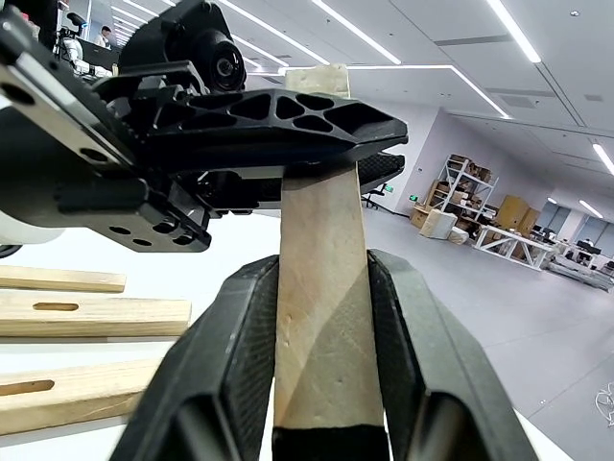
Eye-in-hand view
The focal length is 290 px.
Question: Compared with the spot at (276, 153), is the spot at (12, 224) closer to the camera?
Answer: no

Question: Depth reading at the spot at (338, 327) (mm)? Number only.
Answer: 85

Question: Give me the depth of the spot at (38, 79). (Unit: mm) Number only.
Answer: 74

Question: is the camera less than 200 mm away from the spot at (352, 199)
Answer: yes

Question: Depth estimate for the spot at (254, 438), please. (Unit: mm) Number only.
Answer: 67

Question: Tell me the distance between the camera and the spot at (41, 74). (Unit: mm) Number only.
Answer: 74

